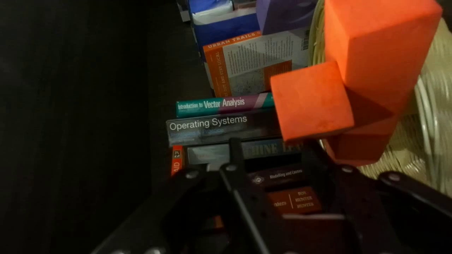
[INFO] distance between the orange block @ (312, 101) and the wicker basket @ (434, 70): 7.6 centimeters.
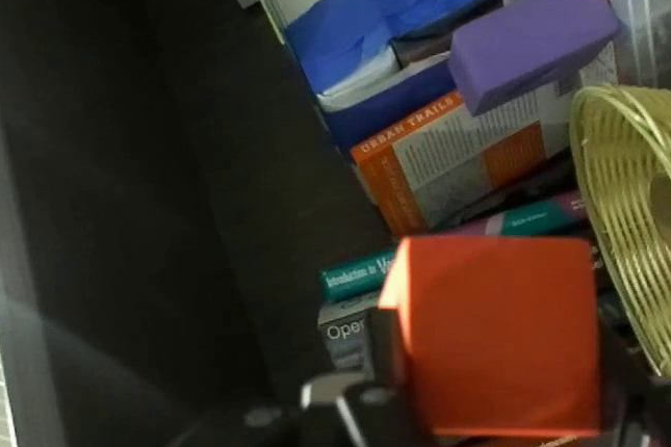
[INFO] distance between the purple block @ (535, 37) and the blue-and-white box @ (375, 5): 12.8 centimeters.
